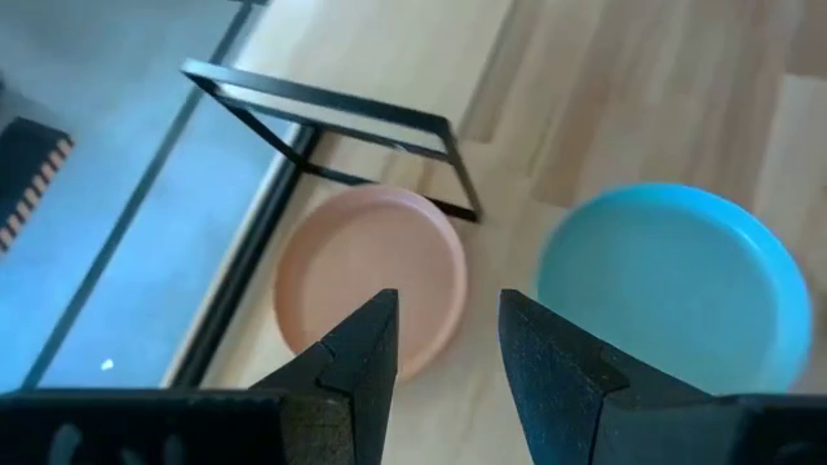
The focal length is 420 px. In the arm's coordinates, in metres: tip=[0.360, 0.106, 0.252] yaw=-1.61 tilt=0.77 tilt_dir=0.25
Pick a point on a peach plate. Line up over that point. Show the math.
Peach plate: at (371, 279)
Where the gripper would land: (514, 374)
Error right in the image ≈ -0.126 m
Error up in the image ≈ 0.088 m
Image right, in the arm's axes = (cos(yaw), sin(yaw)) = (cos(-1.61), sin(-1.61)) = (-0.039, -0.999)
Image up, in the arm's axes = (-sin(yaw), cos(yaw)) = (0.999, -0.039)
Move = error right × image right + error up × image up = -0.126 × (-0.039, -0.999) + 0.088 × (0.999, -0.039) = (0.093, 0.122) m
Target = tip + move = (0.360, 0.106) + (0.093, 0.122) = (0.453, 0.228) m
Distance to move = √(0.093² + 0.122²) = 0.153 m
Lined up before the move (within 0.02 m)? 0.153 ≥ 0.02, so no
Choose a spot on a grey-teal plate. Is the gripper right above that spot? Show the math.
Grey-teal plate: at (659, 291)
Where the gripper would land: (514, 374)
Error right in the image ≈ 0.120 m
Error up in the image ≈ 0.061 m
Image right, in the arm's axes = (cos(yaw), sin(yaw)) = (cos(-1.61), sin(-1.61)) = (-0.039, -0.999)
Image up, in the arm's axes = (-sin(yaw), cos(yaw)) = (0.999, -0.039)
Move = error right × image right + error up × image up = 0.120 × (-0.039, -0.999) + 0.061 × (0.999, -0.039) = (0.056, -0.122) m
Target = tip + move = (0.360, 0.106) + (0.056, -0.122) = (0.416, -0.016) m
Distance to move = √(0.056² + (-0.122)²) = 0.134 m
Lined up (within 0.02 m)? 0.134 ≥ 0.02, so no
